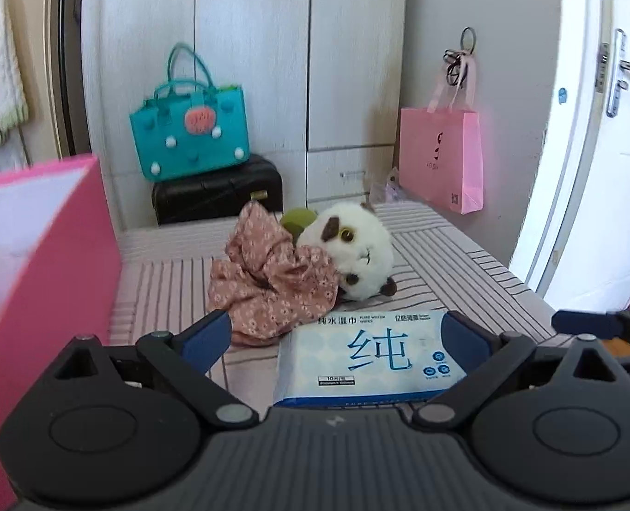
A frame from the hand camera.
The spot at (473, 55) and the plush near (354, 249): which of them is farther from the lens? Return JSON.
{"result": "spot at (473, 55)"}

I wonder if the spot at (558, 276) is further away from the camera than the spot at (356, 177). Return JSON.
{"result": false}

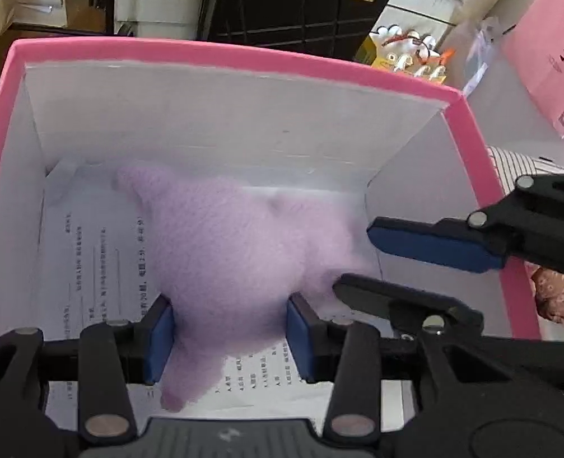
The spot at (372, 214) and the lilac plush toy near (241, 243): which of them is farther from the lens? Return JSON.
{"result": "spot at (372, 214)"}

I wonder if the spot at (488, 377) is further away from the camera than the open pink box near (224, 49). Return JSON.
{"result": false}

